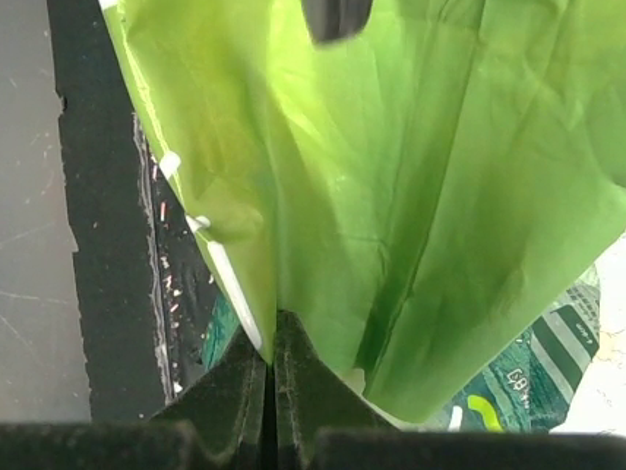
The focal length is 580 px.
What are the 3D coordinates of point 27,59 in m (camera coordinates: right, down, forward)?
(-0.171, -0.105, 0.335)

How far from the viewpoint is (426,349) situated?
0.136 meters

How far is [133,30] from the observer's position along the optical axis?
0.098 meters

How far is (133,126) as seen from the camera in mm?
317

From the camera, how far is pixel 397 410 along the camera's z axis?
146 millimetres

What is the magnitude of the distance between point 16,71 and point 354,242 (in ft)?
0.952

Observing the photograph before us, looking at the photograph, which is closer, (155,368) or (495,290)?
(495,290)

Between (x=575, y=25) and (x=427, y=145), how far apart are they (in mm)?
41

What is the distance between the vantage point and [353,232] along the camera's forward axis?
140 millimetres

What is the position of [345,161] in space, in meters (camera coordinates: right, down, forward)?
(0.007, -0.017, 0.135)

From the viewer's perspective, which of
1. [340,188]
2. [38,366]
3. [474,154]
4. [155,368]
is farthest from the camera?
[38,366]

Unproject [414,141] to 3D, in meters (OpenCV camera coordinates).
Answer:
(0.022, -0.021, 0.130)

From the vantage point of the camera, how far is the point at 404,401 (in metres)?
0.144

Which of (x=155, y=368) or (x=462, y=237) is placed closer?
(x=462, y=237)

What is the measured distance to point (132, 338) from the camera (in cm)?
32.4

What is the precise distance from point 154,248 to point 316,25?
0.854 feet

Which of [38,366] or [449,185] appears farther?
[38,366]

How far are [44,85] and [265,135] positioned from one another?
266 millimetres

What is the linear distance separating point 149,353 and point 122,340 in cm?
1.9

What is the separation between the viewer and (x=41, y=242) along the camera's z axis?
33.7 centimetres

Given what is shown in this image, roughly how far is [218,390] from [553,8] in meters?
0.080

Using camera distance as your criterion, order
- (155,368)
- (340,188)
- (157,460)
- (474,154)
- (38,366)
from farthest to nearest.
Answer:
1. (38,366)
2. (155,368)
3. (340,188)
4. (474,154)
5. (157,460)

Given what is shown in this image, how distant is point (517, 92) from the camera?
10.2cm
